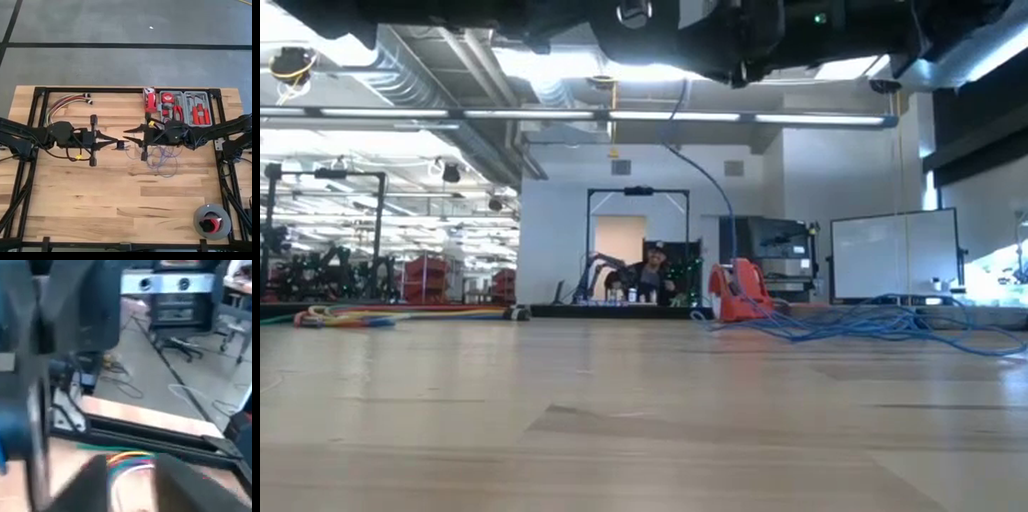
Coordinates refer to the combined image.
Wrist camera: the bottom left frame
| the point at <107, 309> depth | 6.7 in |
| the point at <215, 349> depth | 216.3 in |
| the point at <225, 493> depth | 3.0 in |
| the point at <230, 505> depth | 2.8 in |
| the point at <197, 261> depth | 7.8 in |
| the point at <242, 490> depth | 23.2 in |
